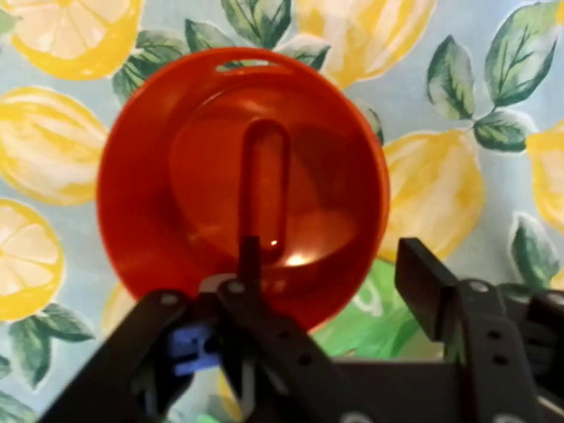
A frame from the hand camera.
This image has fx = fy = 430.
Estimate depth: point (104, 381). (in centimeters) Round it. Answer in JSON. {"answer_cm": 8}
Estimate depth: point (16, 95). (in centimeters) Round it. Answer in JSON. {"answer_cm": 23}
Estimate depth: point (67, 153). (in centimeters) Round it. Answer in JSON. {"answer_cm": 23}
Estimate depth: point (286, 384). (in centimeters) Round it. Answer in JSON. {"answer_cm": 8}
